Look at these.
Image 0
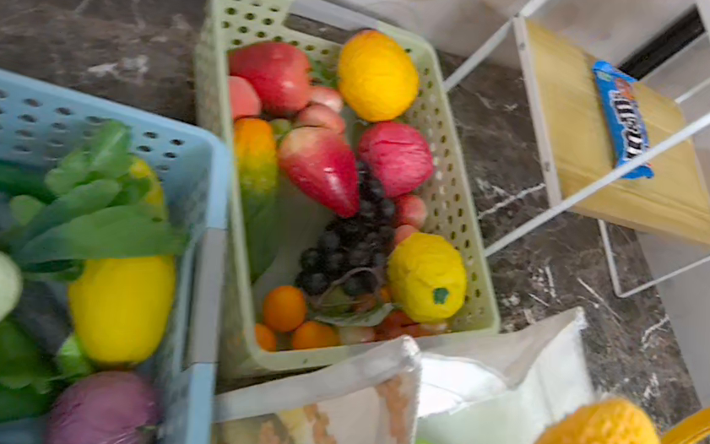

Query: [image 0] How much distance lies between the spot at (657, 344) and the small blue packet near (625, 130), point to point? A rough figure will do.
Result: Roughly 13 inches.
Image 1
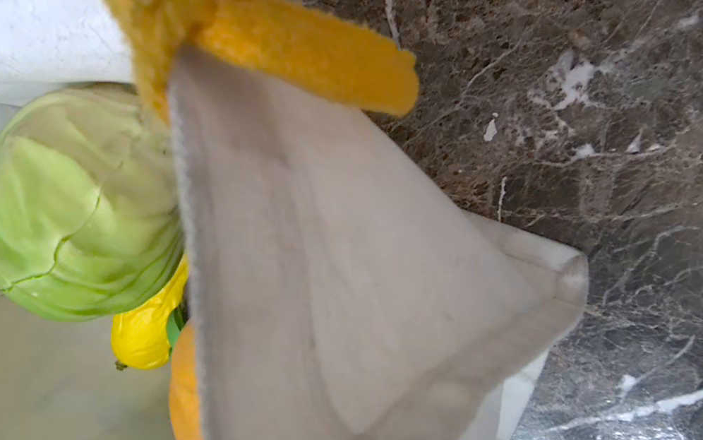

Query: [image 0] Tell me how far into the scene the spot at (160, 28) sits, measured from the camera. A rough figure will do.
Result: Roughly 21 inches.
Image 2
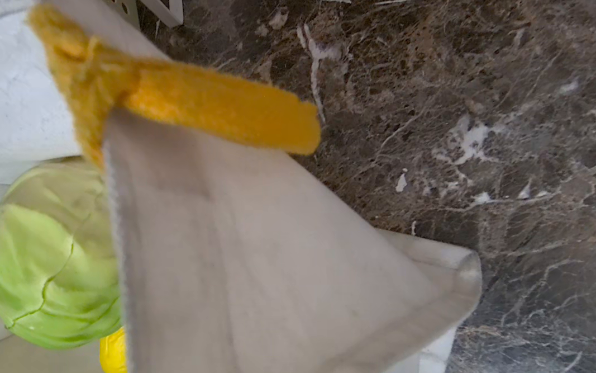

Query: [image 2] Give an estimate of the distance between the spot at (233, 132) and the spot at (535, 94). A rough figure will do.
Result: Roughly 9 inches.
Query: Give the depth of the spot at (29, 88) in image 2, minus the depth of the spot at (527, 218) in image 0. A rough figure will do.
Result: -21 inches.
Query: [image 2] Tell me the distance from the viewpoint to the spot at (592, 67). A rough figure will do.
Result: Roughly 10 inches.
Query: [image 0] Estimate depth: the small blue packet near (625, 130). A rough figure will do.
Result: Roughly 21 inches.
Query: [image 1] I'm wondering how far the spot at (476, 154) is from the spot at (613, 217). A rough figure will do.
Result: Roughly 3 inches.
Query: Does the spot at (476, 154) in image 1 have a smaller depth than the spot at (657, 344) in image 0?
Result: Yep.
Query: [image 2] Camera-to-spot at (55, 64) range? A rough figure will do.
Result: Roughly 3 inches.
